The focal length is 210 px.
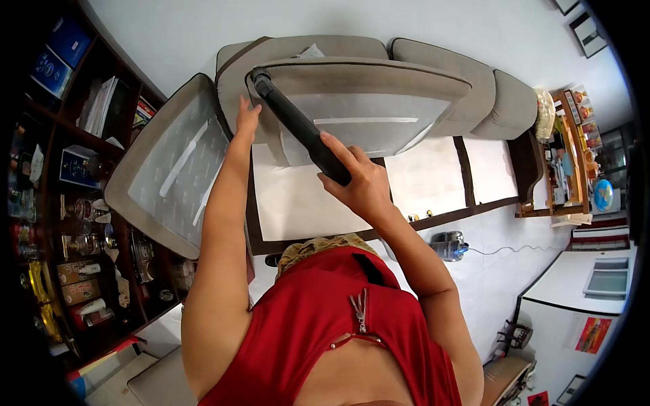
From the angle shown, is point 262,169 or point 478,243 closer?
point 262,169

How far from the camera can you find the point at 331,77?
509 mm

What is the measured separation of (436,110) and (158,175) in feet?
3.872

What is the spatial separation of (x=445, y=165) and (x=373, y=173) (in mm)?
1343

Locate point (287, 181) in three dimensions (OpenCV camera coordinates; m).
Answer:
(-0.218, -0.058, 1.190)

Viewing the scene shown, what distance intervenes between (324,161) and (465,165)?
1.538 meters

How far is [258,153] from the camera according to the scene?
48.16 inches

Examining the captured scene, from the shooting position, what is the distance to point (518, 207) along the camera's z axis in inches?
63.83

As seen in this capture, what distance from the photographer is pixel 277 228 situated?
1129 millimetres

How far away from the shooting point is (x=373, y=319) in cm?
24.9

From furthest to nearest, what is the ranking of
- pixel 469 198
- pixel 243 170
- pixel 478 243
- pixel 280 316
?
pixel 478 243 → pixel 469 198 → pixel 243 170 → pixel 280 316

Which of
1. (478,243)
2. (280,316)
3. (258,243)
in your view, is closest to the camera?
(280,316)

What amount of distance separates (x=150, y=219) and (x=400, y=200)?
1378mm

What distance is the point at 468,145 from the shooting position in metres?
1.382

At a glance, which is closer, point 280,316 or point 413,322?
point 280,316

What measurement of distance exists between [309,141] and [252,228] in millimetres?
946

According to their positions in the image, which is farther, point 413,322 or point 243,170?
point 243,170

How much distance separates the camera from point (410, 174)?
1334 millimetres

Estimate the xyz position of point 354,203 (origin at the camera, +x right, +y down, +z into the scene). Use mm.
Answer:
(44, 17, 320)

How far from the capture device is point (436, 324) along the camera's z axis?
26.1 centimetres

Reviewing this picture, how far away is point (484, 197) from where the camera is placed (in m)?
1.332

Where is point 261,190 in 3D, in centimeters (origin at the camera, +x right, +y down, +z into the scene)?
(-36.9, -0.7, 116.5)

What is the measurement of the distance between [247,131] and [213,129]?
725 millimetres
